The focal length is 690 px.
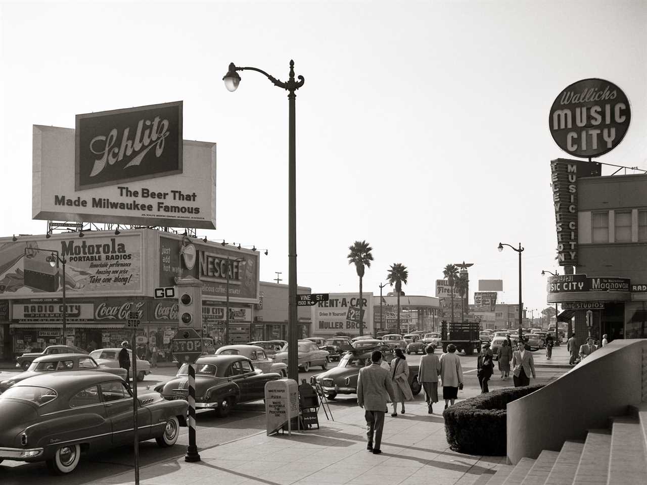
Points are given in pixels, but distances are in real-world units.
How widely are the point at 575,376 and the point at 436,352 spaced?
45.0 m

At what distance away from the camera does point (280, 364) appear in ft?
87.1

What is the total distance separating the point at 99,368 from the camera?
71.8ft

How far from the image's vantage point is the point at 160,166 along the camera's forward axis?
49.1 meters

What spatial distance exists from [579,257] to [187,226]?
2670 cm

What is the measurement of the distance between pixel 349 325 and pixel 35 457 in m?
63.8

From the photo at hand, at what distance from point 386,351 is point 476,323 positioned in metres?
12.4

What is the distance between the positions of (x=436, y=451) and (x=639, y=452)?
5126 millimetres

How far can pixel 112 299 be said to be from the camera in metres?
45.6

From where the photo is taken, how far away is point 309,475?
1022cm

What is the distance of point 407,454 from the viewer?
11648 millimetres

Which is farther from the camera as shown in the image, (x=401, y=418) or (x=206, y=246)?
(x=206, y=246)

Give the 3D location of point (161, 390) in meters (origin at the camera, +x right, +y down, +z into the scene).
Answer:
(-4.30, 3.93, 18.20)

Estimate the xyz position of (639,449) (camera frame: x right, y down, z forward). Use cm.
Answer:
(338, 222, 735)

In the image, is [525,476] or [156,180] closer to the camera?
[525,476]

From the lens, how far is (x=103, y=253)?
45812 mm

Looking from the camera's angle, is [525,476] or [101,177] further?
[101,177]

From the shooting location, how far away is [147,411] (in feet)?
41.3

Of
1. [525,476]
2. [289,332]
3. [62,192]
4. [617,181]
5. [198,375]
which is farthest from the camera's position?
[62,192]

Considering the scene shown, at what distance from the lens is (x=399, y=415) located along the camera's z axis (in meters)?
17.0

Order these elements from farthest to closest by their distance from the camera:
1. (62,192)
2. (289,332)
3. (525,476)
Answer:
(62,192), (289,332), (525,476)

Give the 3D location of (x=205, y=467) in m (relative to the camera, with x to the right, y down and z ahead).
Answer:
(-1.91, 3.65, 11.15)

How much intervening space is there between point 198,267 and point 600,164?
91.2 feet
